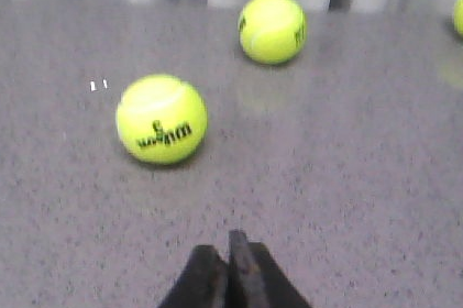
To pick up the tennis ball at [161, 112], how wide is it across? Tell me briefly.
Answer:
Probably around 2.6 inches.
